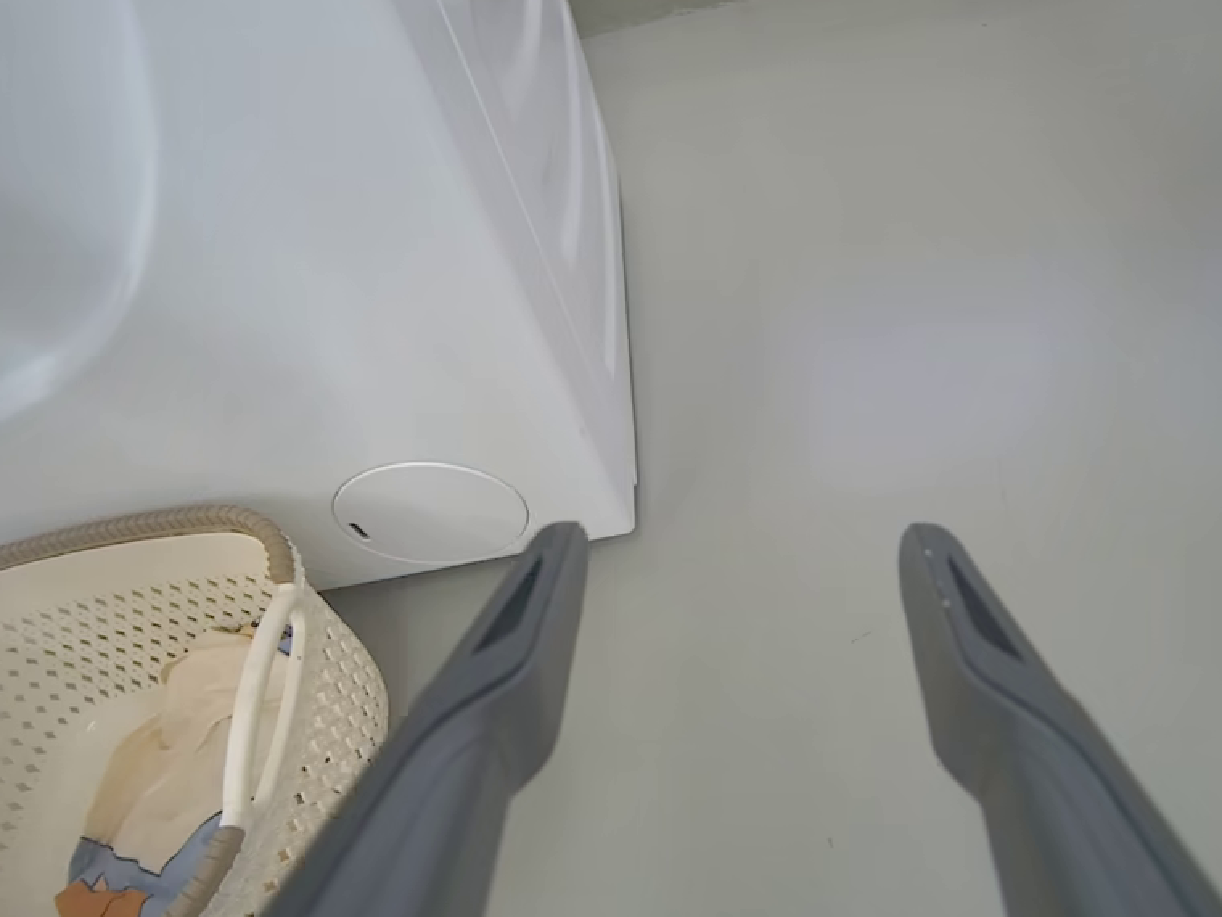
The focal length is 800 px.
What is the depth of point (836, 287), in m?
0.62
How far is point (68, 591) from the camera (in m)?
0.44
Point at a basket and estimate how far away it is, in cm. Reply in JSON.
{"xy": [8, 645], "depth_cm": 45.0}
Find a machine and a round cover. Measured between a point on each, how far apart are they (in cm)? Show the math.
Machine: pixel (253, 245), depth ≈ 29.7 cm
Round cover: pixel (430, 512), depth ≈ 44.3 cm
Gap across the image ≈ 11.9 cm
Depth gap = 44.3 − 29.7 = 14.6 cm
Distance = √(gap across the image² + depth gap²) = √(11.9² + 14.6²) = 18.8 cm
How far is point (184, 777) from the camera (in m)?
0.41
